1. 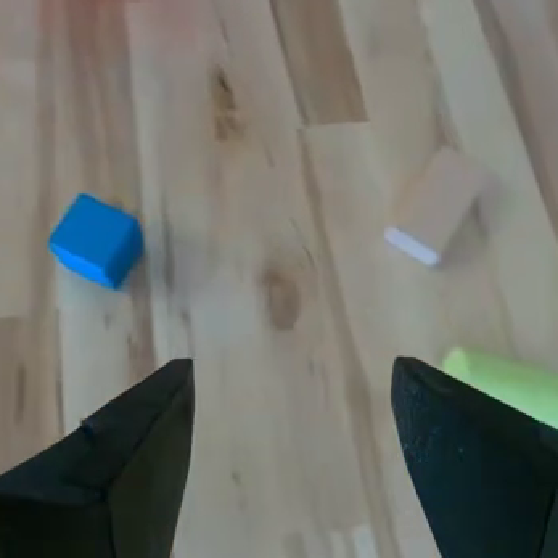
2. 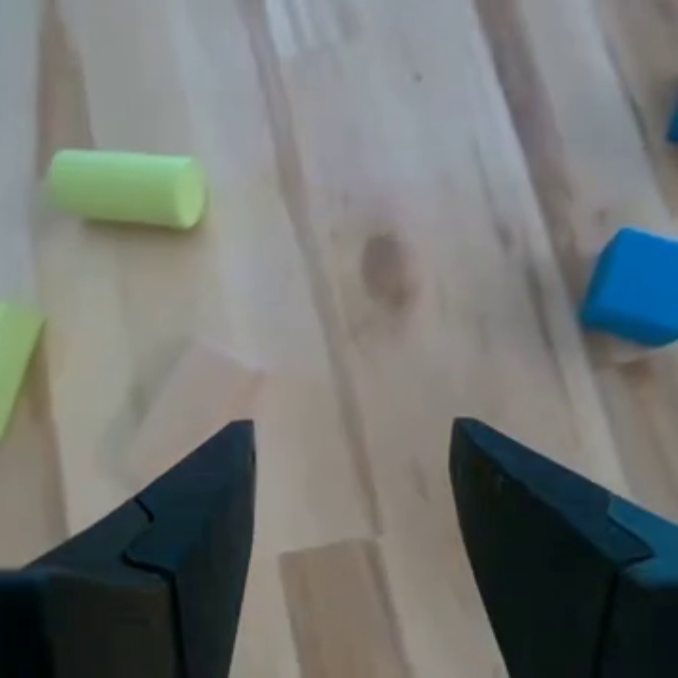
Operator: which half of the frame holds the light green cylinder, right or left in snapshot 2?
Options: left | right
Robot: left
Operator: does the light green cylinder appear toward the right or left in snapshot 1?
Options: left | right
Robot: right
